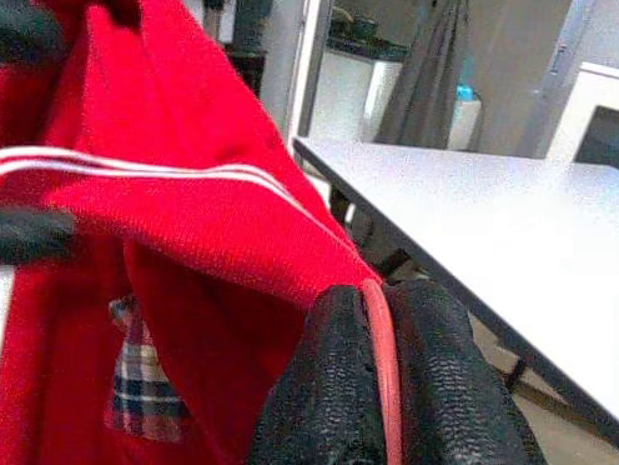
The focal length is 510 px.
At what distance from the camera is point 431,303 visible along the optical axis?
0.079 meters

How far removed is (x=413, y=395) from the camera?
0.208 feet

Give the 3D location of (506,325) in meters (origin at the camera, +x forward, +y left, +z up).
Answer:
(0.357, -0.143, -0.068)

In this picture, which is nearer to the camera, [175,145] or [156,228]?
[156,228]

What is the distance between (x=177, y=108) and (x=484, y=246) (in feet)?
1.263

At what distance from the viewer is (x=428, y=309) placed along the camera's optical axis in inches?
3.03

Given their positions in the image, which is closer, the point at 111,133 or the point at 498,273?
the point at 111,133

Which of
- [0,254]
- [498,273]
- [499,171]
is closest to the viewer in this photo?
[0,254]

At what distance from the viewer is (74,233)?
114 millimetres

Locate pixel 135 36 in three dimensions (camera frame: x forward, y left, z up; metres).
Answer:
(0.197, 0.067, 0.075)

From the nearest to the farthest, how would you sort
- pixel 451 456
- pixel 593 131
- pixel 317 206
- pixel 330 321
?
pixel 451 456, pixel 330 321, pixel 317 206, pixel 593 131

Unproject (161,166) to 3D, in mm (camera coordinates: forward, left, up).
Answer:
(148, 43, 19)

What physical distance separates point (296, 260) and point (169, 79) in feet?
0.306

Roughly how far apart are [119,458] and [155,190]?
0.540 ft

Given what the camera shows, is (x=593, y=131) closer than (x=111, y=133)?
No

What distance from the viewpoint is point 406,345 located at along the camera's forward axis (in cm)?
7.2

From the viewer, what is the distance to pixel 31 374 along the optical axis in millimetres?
221

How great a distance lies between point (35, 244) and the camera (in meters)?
0.112

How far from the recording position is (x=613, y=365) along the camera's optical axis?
329mm

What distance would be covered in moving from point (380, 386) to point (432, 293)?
0.022m

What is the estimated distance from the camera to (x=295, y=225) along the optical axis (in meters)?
0.118

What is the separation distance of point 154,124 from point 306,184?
52 millimetres

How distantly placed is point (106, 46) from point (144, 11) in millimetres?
20
